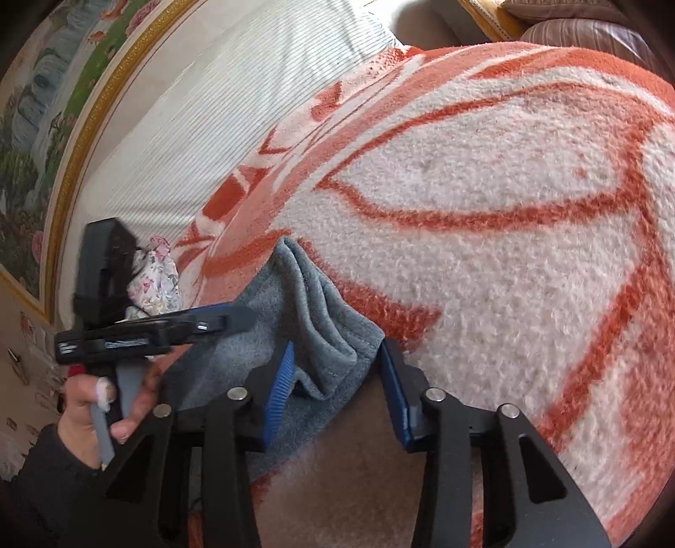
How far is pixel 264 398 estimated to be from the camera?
0.078 metres

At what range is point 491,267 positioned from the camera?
0.104 metres

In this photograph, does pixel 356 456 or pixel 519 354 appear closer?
pixel 519 354

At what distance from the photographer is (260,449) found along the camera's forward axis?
0.064 meters

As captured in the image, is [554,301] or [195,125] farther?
[195,125]

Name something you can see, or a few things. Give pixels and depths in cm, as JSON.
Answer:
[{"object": "orange-and-white fleece blanket", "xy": [485, 202], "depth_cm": 12.2}]

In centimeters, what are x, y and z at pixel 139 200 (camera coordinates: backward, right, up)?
(-50.6, -49.9, 20.0)

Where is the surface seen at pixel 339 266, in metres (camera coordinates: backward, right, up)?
(-0.185, 0.004, 0.008)

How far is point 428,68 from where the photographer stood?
267mm

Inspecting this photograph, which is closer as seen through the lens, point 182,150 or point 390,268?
point 390,268

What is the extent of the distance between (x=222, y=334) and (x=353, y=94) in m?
0.563

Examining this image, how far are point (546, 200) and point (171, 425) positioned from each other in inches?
7.13

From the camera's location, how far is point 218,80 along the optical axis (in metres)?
0.430

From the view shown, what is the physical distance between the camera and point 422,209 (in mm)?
155

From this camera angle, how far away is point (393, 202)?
18.0cm

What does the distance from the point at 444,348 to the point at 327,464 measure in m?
0.083

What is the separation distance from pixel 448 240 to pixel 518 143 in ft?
0.293

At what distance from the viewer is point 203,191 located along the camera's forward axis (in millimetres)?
552
